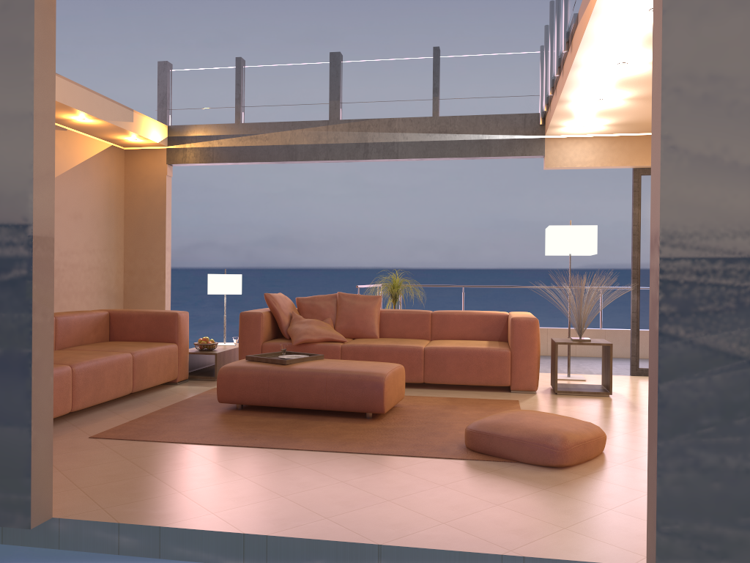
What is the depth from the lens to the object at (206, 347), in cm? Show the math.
Opposite edges: (194, 345), (217, 346)
True size parallel to the image plane ≈ 22.8 cm
Size in pixels = √((217 − 194)² + (346 − 345)²) = 23 px
Focal length ≈ 650 px
Depth = focal length × true size / size in pixels = 650 × 22.8 / 23 = 644.3 cm
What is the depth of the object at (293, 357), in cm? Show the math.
Opposite edges: (278, 356), (309, 356)
True size parallel to the image plane ≈ 23.9 cm
Size in pixels = 309 − 278 = 31 px
Depth = focal length × true size / size in pixels = 650 × 23.9 / 31 = 501.1 cm
